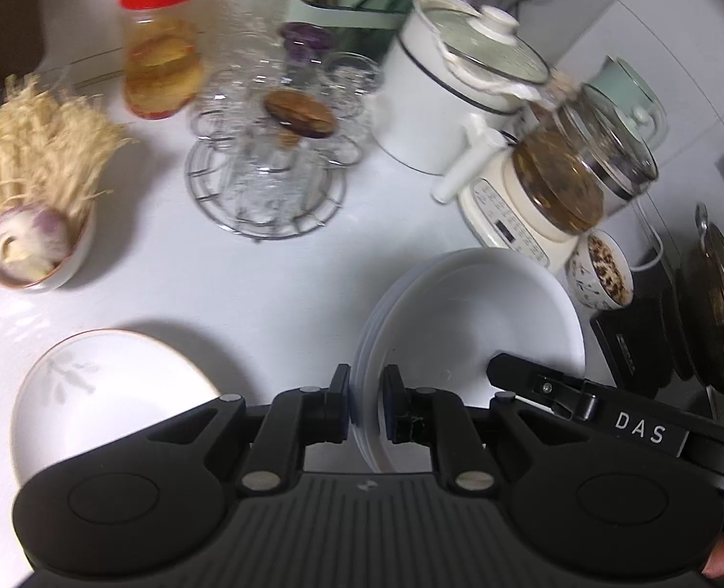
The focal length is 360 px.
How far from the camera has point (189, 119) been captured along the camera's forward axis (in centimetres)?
34.7

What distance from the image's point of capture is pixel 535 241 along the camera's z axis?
1.382ft

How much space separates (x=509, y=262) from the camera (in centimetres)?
14.6

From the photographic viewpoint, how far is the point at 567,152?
0.339 m

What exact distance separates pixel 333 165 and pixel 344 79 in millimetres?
119

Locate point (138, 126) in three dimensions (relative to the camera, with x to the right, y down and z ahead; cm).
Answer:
(-25.4, -18.9, 32.1)

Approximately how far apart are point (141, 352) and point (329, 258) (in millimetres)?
195

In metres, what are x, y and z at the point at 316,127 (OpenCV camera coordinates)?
(-0.032, -0.115, 0.230)

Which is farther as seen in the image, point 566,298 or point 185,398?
point 185,398

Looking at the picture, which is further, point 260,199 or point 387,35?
point 387,35

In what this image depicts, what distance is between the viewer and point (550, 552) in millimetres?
38

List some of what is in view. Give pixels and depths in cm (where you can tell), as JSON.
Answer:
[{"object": "white counter", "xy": [254, 286], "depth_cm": 31.3}, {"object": "white pot", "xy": [448, 101], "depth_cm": 32.8}, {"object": "dark pan", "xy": [719, 315]}, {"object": "patterned bowl", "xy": [603, 276]}, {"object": "red-lidded jar", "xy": [159, 53], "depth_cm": 26.8}]

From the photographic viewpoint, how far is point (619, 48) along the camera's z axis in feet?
1.900

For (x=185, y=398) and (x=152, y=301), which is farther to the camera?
(x=152, y=301)

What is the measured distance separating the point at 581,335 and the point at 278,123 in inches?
8.64

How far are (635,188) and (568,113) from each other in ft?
0.382

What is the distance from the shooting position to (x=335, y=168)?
1.275 ft

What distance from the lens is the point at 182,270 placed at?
0.961 ft
